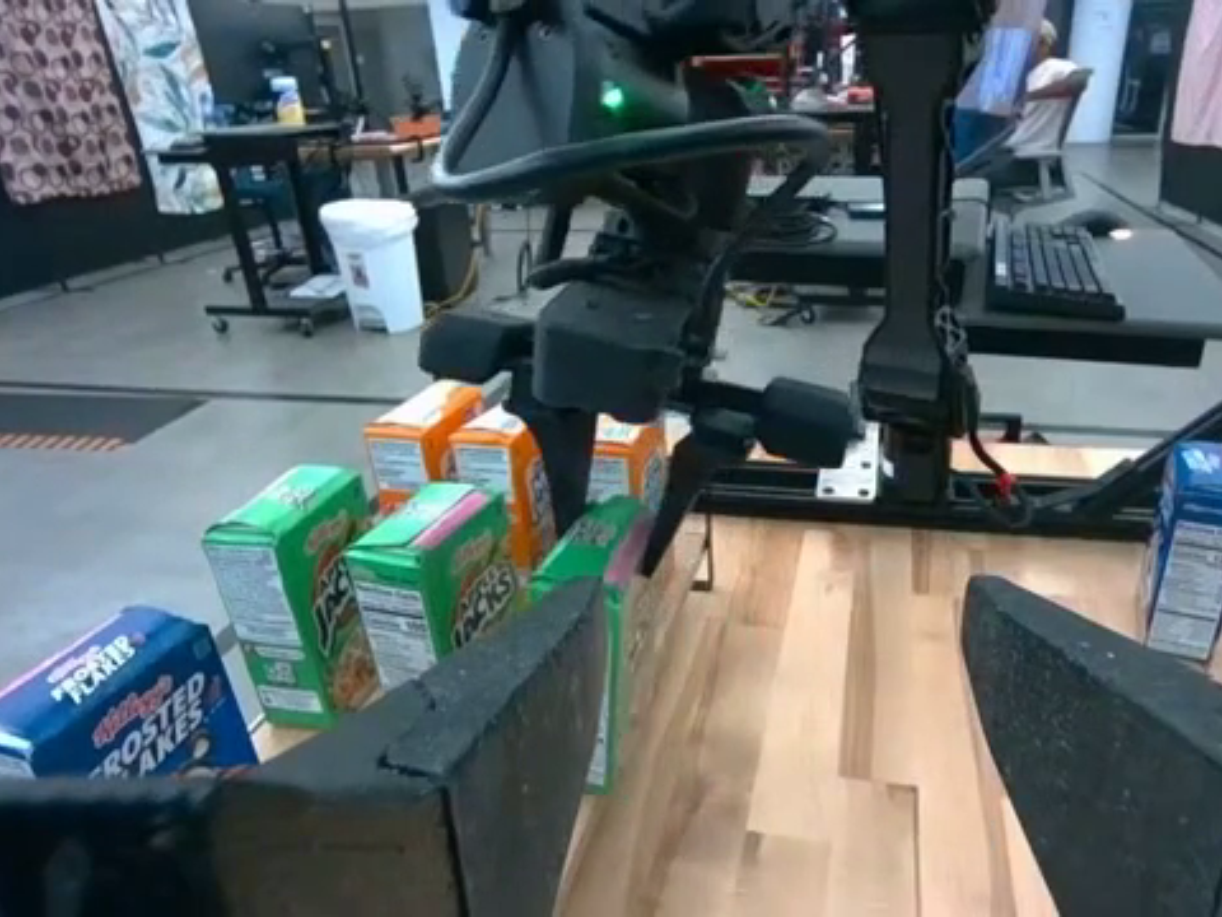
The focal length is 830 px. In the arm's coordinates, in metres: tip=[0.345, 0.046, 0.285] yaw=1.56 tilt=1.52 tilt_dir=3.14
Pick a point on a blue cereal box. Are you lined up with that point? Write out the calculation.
Blue cereal box: pixel (120, 711)
Going straight down, the gripper lands: below the image
Error right in the image ≈ -0.229 m
Error up in the image ≈ 0.142 m
Image right, in the arm's axes = (cos(yaw), sin(yaw)) = (cos(1.56), sin(1.56)) = (0.011, 1.000)
Image up, in the arm's axes = (-sin(yaw), cos(yaw)) = (-1.000, 0.011)
Move = error right × image right + error up × image up = -0.229 × (0.011, 1.000) + 0.142 × (-1.000, 0.011) = (-0.145, -0.227) m
Goal = tip + move = (0.345, 0.046) + (-0.145, -0.227) = (0.200, -0.181) m
Distance to move = √((-0.145)² + (-0.227)²) = 0.269 m
Lined up (within 0.02 m)? 0.269 ≥ 0.02, so no
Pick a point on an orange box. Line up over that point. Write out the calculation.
Orange box: pixel (408, 434)
Going straight down, the gripper lands: below the image
Error right in the image ≈ -0.198 m
Error up in the image ≈ 0.366 m
Image right, in the arm's axes = (cos(yaw), sin(yaw)) = (cos(1.56), sin(1.56)) = (0.011, 1.000)
Image up, in the arm's axes = (-sin(yaw), cos(yaw)) = (-1.000, 0.011)
Move = error right × image right + error up × image up = -0.198 × (0.011, 1.000) + 0.366 × (-1.000, 0.011) = (-0.368, -0.194) m
Goal = tip + move = (0.345, 0.046) + (-0.368, -0.194) = (-0.023, -0.148) m
Distance to move = √((-0.368)² + (-0.194)²) = 0.416 m
Lined up already (within 0.02 m)? 0.416 ≥ 0.02, so no
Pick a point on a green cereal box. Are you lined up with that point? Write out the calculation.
Green cereal box: pixel (278, 543)
Going straight down, the gripper lands: below the image
Error right in the image ≈ -0.220 m
Error up in the image ≈ 0.247 m
Image right, in the arm's axes = (cos(yaw), sin(yaw)) = (cos(1.56), sin(1.56)) = (0.011, 1.000)
Image up, in the arm's axes = (-sin(yaw), cos(yaw)) = (-1.000, 0.011)
Move = error right × image right + error up × image up = -0.220 × (0.011, 1.000) + 0.247 × (-1.000, 0.011) = (-0.249, -0.217) m
Goal = tip + move = (0.345, 0.046) + (-0.249, -0.217) = (0.096, -0.171) m
Distance to move = √((-0.249)² + (-0.217)²) = 0.330 m
Lined up (within 0.02 m)? 0.330 ≥ 0.02, so no
